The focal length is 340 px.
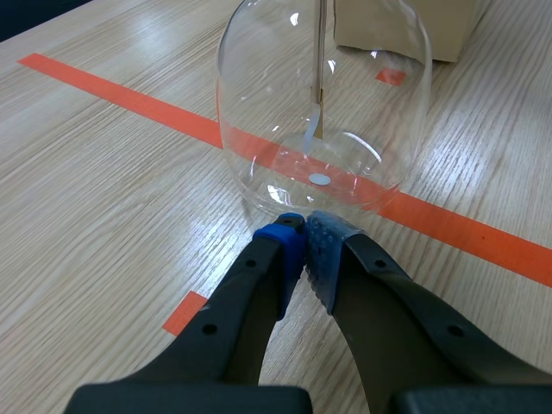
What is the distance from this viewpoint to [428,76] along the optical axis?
0.789ft

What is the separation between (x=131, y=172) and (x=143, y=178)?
12 mm

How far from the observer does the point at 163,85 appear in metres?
0.268

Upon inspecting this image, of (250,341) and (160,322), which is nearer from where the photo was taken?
(250,341)

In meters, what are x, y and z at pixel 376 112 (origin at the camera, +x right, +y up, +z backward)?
(0.064, 0.067, -0.223)

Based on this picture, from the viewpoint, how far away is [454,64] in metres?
0.251

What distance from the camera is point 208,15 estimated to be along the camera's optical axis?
34.5 centimetres

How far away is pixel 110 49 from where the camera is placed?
12.56 inches

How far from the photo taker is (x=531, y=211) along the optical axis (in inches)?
6.47

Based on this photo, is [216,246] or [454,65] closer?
[216,246]

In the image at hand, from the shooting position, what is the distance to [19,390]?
0.135 m

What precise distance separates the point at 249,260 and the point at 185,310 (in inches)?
2.82

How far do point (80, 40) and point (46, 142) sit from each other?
165mm

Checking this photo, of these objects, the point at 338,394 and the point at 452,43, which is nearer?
the point at 338,394

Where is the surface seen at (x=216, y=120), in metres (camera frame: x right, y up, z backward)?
(-0.043, 0.065, -0.234)

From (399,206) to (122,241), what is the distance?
0.475 ft

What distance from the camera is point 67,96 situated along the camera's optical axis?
0.273 meters
